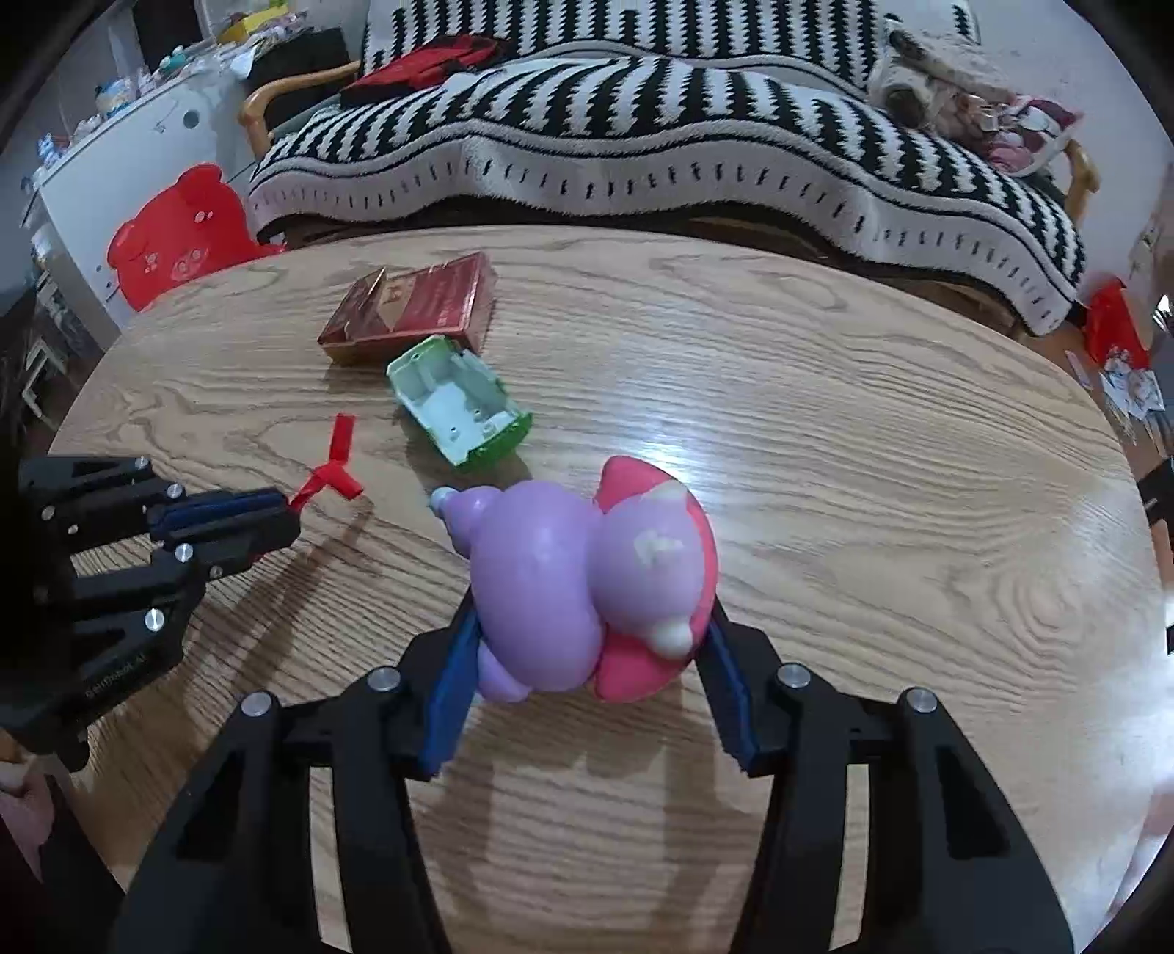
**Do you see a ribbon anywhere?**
Yes.

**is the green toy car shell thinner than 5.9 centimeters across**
Yes.

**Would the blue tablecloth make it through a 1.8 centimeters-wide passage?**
There isn't a blue tablecloth in this view.

